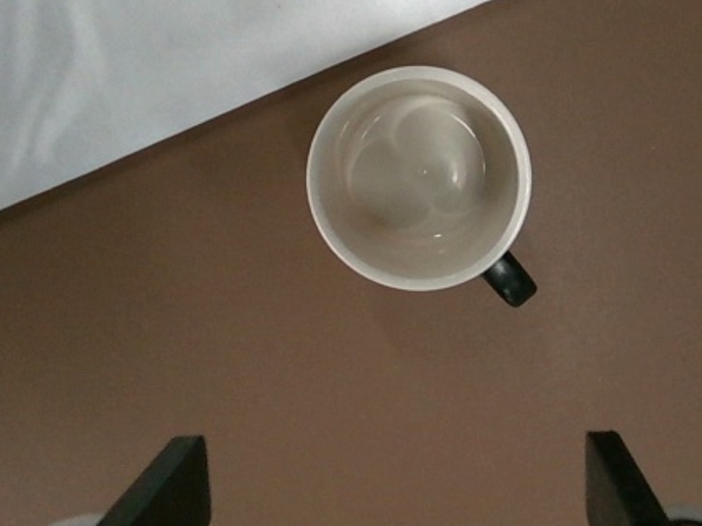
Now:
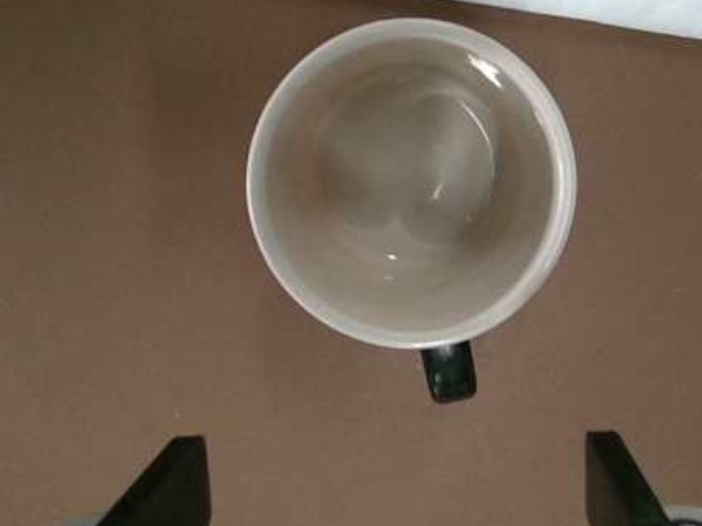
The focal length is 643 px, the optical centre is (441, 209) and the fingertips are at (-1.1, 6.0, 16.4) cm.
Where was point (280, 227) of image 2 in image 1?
[358, 251]
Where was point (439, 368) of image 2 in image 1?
[504, 284]
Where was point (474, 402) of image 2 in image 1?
[554, 301]
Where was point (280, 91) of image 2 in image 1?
[311, 168]
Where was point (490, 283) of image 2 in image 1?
[505, 212]
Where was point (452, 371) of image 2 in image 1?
[513, 281]
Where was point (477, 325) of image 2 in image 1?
[506, 239]
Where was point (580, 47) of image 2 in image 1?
[487, 24]
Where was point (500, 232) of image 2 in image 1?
[499, 180]
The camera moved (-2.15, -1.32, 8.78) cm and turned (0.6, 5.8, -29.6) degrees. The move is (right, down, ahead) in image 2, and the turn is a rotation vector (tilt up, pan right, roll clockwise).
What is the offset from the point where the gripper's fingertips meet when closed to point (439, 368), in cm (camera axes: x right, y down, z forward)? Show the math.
In image 1: (504, 284)
Lens distortion: small
Corrected for the turn = (504, 284) rotated by (-0.6, -5.8, 29.6) degrees = (395, 295)
Parallax in y = 295 - 368 = -73 px
Pixels from centre = 295 - 209 = 86 px
Depth = (focal length * move down - pixels from centre * move ahead) / parallax = (643 * (-1.32) - 86 * 8.78) / (-73) = (-848.76 - 755.08) / (-73) = -1603.84 / (-73) = 22.0 cm
Right of the camera = (x - centre x) * depth / focal length = (439 - 441) * 22.0 / 643 = -0.1 cm
Down from the camera = (y - centre y) * depth / focal length = (368 - 209) * 22.0 / 643 = 5.4 cm
From the fingertips = (right, down, depth) - fingertips = (-0.1, 5.4, 22.0) - (-1.1, 6.0, 16.4) = (1.0, -0.6, 5.6) cm
Between the fingers? no
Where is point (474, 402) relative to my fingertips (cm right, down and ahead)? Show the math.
In image 1: (554, 301)
Lens distortion: small
Corrected for the turn = (554, 301) rotated by (-0.6, -5.8, 29.6) degrees = (430, 334)
Parallax in y = 334 - 402 = -68 px
Pixels from centre = 334 - 209 = 125 px
Depth = (focal length * move down - pixels from centre * move ahead) / parallax = (643 * (-1.32) - 125 * 8.78) / (-68) = (-848.76 - 1097.5) / (-68) = -1946.26 / (-68) = 28.6 cm
Right of the camera = (x - centre x) * depth / focal length = (474 - 441) * 28.6 / 643 = 1.5 cm
Down from the camera = (y - centre y) * depth / focal length = (402 - 209) * 28.6 / 643 = 8.6 cm
From the fingertips = (right, down, depth) - fingertips = (1.5, 8.6, 28.6) - (-1.1, 6.0, 16.4) = (2.6, 2.6, 12.2) cm
Between the fingers? no
